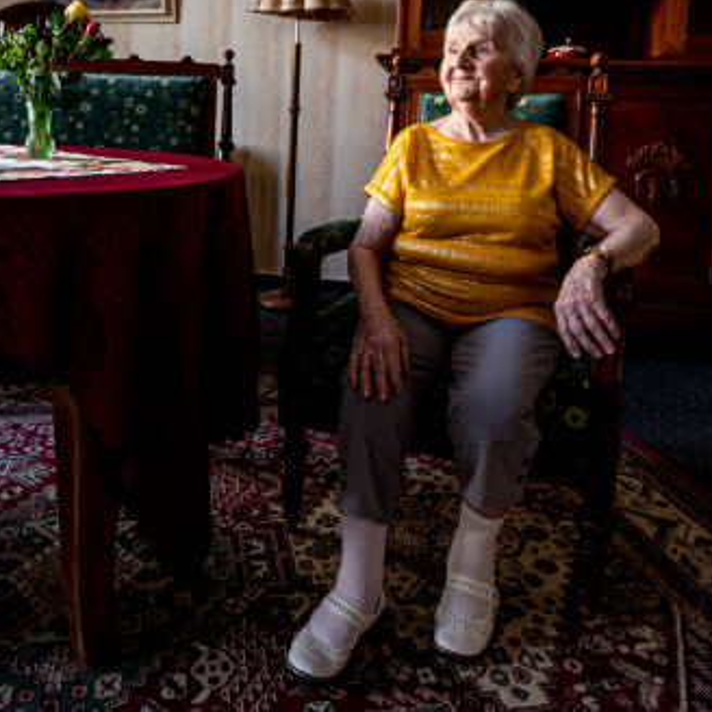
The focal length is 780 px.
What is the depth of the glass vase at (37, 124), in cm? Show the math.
Opposite edges: (39, 102), (39, 158)
True span ≈ 12.2 cm
Apparent span = 158 - 102 = 56 px
Distance from the camera = focal length · true span / apparent span = 780 · 12.2 / 56 = 169.9 cm
